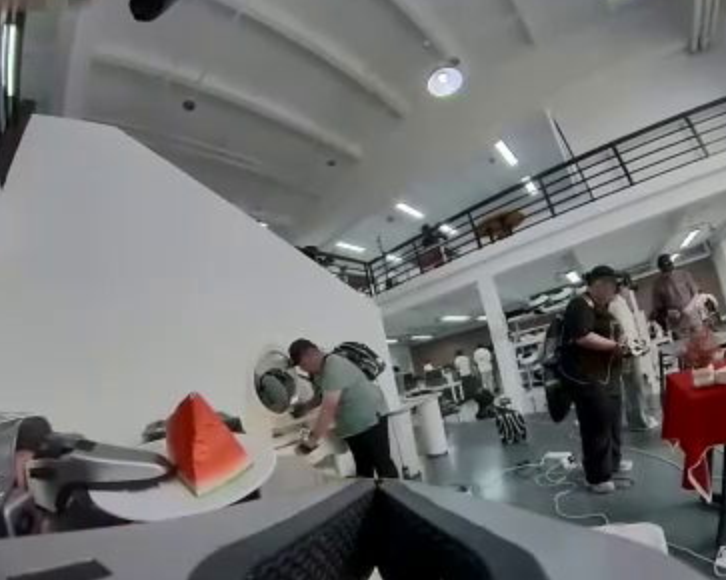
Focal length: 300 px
<question>Of the watermelon and the point at x=583, y=353, which one is farther from the camera?</question>
<answer>The point at x=583, y=353</answer>
<question>Checking: how far is the plate from my camera right now? Report lengths in centimetres. Roughly is fine. Write numbers in words.</question>
<answer>Seventeen centimetres</answer>
